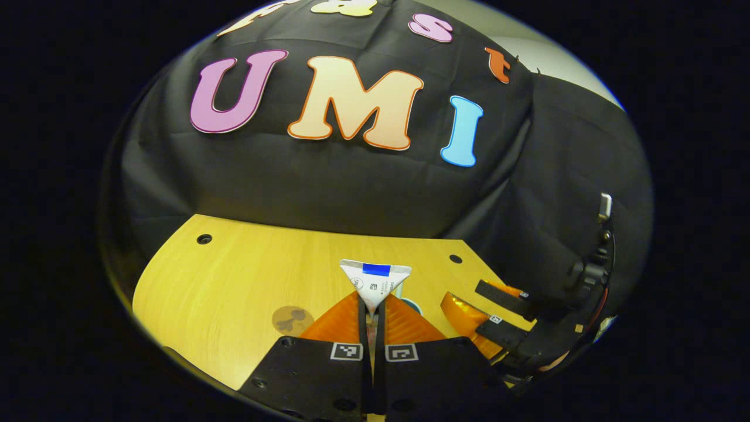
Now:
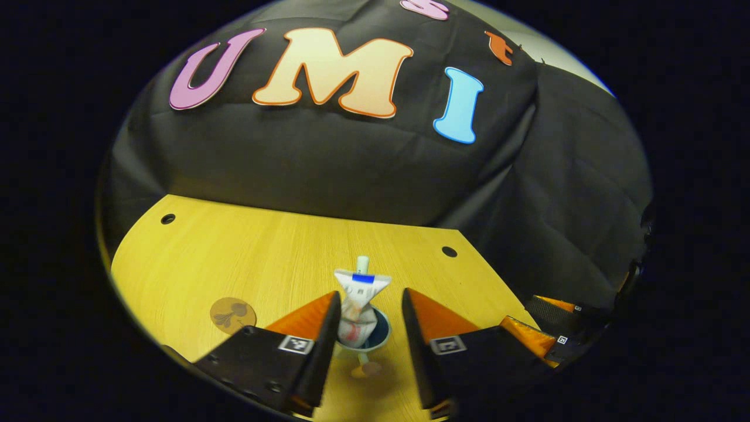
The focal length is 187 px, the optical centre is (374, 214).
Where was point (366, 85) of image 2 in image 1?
[386, 121]
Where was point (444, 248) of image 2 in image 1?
[451, 256]
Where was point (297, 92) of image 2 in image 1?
[328, 128]
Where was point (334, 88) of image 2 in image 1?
[359, 124]
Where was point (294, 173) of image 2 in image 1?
[325, 197]
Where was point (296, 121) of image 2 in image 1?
[326, 153]
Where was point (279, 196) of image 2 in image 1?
[311, 217]
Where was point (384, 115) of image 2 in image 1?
[400, 148]
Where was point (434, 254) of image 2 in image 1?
[443, 262]
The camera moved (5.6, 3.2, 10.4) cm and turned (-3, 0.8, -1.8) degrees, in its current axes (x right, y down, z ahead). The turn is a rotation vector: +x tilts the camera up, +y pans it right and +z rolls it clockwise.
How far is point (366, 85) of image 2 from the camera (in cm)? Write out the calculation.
Same point in image 1: (386, 121)
Lens distortion: too large to triangulate
Estimated depth ≈ 36.3 cm
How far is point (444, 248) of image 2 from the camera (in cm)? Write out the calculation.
Same point in image 1: (451, 256)
Lens distortion: too large to triangulate
Estimated depth ≈ 54.3 cm
